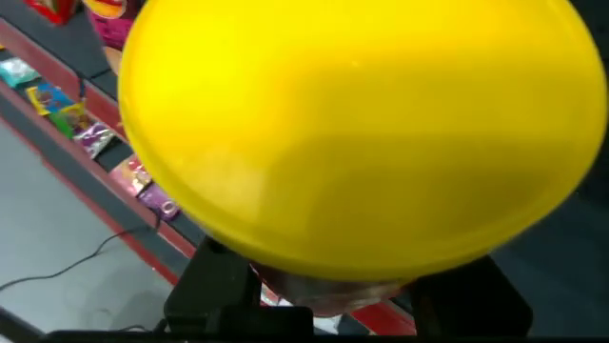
Point x=83, y=125 to point x=75, y=58, how far? Give it in cm.
50.6 centimetres.
Is it point x=48, y=24 or point x=26, y=313 that's farther from the camera?
Point x=26, y=313.
What's the distance to point x=88, y=96 from the camera position? Give it in cm.
45.7 centimetres.
Can you measure point x=88, y=96 to point x=76, y=138? Give it in cm.
53.6 centimetres.
What's the distance from my viewpoint to point x=83, y=125? Give it in cm.
90.8 centimetres.
Estimate depth: point x=565, y=252. Give it in cm.
34.1 centimetres.
In three-dimensional space, how far apart are point x=48, y=24 and point x=565, y=252? Give it in cm.
81.5 centimetres.
How far away from the viewer does point x=75, y=58 sit? Give it in cm.
48.9 centimetres.
